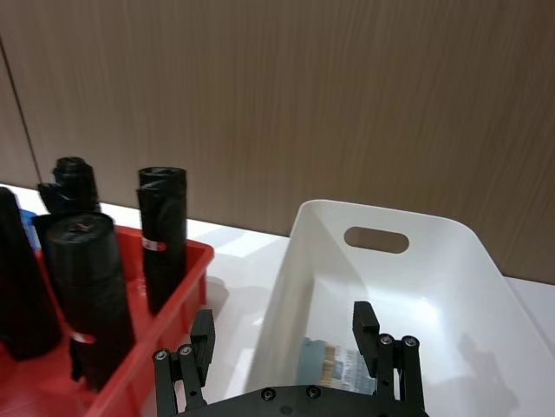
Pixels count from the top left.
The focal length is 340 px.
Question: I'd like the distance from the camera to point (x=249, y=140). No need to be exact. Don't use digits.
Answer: Four hundred ninety-five millimetres.

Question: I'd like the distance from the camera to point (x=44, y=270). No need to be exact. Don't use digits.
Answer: Three hundred forty-five millimetres.

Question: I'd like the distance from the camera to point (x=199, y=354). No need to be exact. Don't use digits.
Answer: One hundred thirty-nine millimetres.

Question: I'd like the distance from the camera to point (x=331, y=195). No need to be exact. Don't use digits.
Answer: Five hundred two millimetres.

